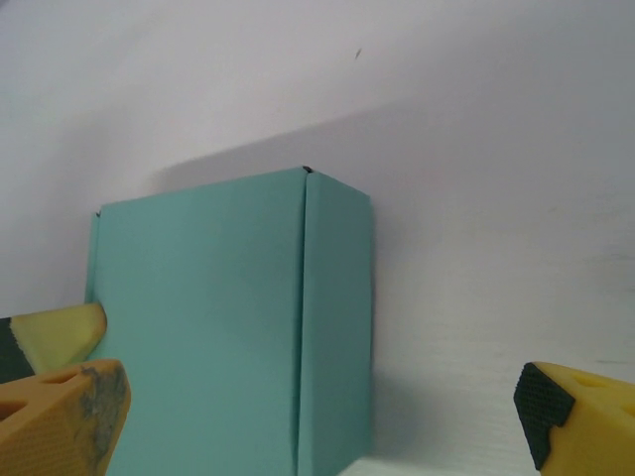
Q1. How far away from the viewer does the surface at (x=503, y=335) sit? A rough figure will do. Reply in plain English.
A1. From the viewpoint of this photo, the surface at (x=503, y=335) is 14 centimetres away.

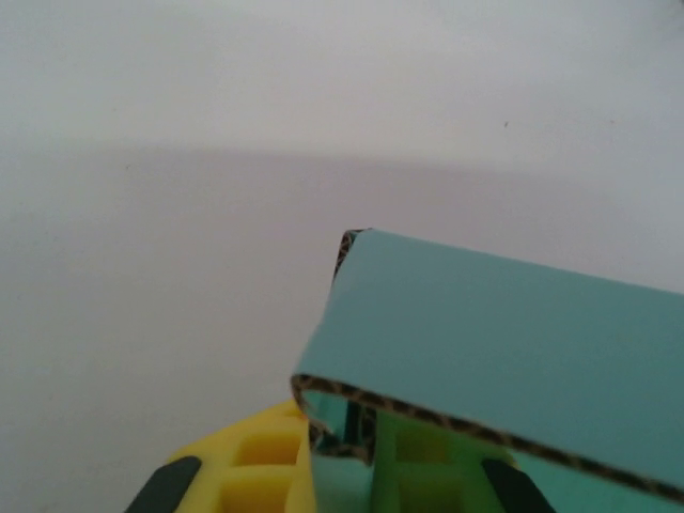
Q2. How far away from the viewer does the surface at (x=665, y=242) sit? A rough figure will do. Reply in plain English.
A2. From the viewpoint of this photo, the surface at (x=665, y=242) is 29 centimetres away.

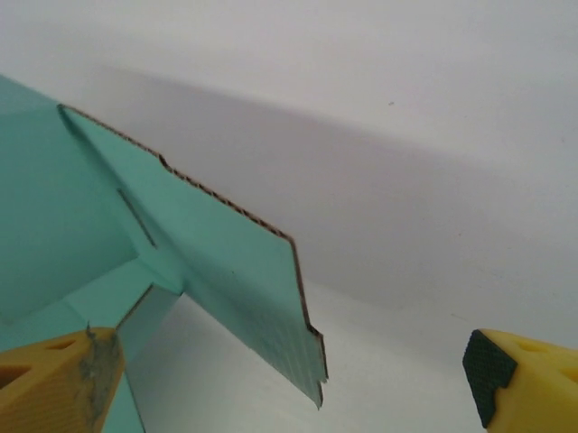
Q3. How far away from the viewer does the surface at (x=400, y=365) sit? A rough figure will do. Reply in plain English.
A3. From the viewpoint of this photo, the surface at (x=400, y=365) is 20 centimetres away.

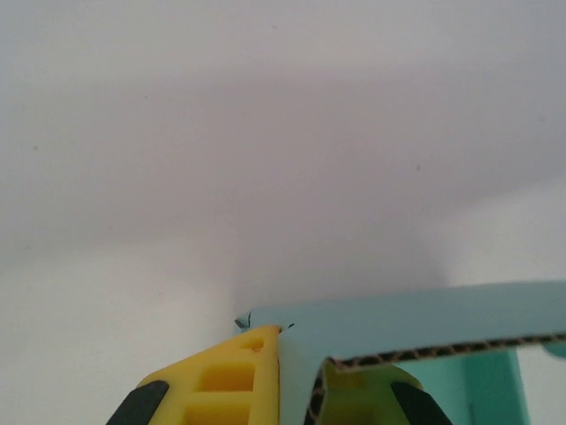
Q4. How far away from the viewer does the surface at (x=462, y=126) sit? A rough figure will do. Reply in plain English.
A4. From the viewpoint of this photo, the surface at (x=462, y=126) is 29 centimetres away.

